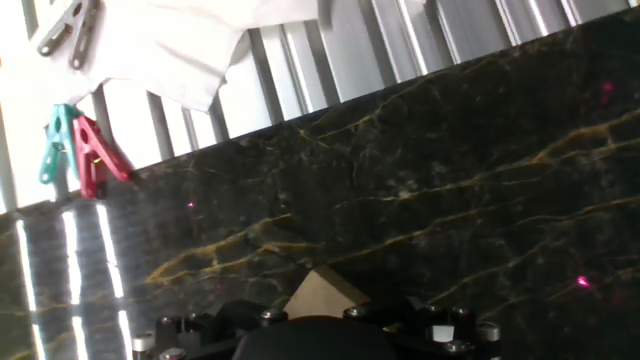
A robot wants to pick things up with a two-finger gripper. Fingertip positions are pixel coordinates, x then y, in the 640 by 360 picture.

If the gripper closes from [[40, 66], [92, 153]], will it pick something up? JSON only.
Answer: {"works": false, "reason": "finger_hits_object"}

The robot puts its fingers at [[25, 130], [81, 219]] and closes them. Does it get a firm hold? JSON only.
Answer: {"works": false, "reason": "slips"}

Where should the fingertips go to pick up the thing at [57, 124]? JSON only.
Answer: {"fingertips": [[71, 204], [107, 107]]}

